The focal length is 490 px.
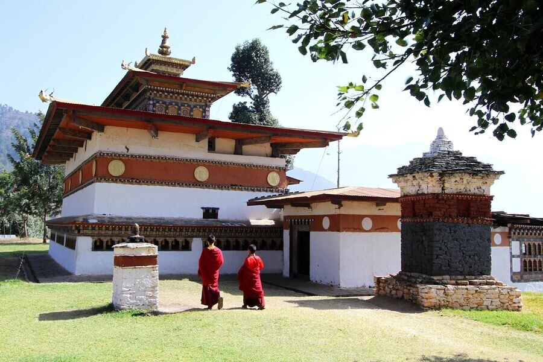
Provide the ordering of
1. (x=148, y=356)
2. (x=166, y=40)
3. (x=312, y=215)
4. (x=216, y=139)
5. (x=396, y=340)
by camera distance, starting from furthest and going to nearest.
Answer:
(x=166, y=40) → (x=216, y=139) → (x=312, y=215) → (x=396, y=340) → (x=148, y=356)

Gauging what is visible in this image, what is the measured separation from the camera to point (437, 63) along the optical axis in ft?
15.8

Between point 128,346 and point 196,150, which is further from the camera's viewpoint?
point 196,150

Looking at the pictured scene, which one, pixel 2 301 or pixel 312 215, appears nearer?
pixel 2 301

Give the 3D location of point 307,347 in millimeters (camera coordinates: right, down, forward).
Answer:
(458, 2120, 6188)

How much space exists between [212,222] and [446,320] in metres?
9.02

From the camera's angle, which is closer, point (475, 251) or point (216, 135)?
point (475, 251)

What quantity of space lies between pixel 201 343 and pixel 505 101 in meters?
4.53

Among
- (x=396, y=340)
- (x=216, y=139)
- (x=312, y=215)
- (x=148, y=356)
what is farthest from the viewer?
(x=216, y=139)

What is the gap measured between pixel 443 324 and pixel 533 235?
8566 millimetres

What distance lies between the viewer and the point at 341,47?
17.3 ft

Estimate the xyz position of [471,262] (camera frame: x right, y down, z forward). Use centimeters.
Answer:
(416, 170, 1008)

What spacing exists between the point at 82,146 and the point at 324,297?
11.6m

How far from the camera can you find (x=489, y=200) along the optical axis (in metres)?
10.4

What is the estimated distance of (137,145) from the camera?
15.5 metres

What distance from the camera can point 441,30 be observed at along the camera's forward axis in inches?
189

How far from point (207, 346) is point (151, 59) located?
51.3 ft

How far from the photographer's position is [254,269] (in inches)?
362

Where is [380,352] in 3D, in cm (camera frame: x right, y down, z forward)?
(137, 215, 608)

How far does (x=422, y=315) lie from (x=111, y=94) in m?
16.5

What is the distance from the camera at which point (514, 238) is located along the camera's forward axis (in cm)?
1462

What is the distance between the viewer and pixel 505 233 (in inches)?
571

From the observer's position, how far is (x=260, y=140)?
1678 centimetres
